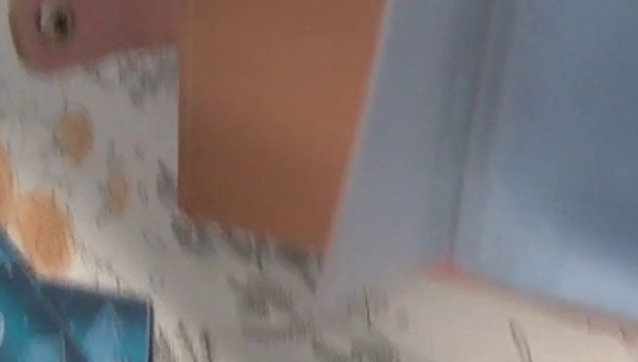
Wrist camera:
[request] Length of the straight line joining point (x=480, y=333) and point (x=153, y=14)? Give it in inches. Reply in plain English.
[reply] Just about 4.5 inches.
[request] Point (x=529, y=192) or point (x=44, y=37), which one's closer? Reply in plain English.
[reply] Point (x=529, y=192), by the look of it.
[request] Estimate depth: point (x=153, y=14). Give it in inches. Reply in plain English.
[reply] Depth: 8.0 inches.
